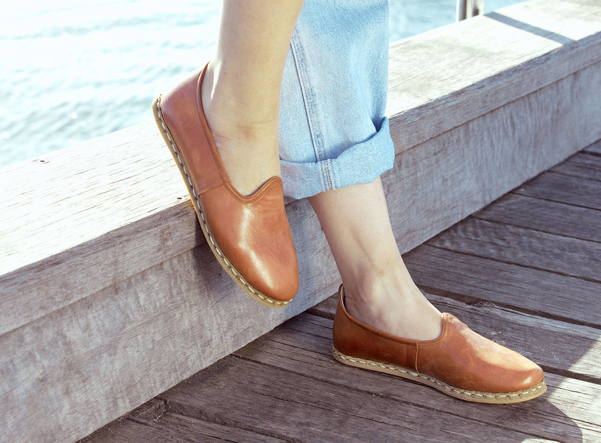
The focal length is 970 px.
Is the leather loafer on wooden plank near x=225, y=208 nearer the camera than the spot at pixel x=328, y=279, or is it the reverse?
leather loafer on wooden plank near x=225, y=208
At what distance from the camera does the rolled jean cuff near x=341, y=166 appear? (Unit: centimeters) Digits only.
106.4
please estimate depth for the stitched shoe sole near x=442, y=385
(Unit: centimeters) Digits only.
110.5
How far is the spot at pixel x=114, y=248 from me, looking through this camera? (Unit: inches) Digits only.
39.5
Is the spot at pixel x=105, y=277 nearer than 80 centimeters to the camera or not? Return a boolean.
false
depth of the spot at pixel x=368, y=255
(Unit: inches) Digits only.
43.0
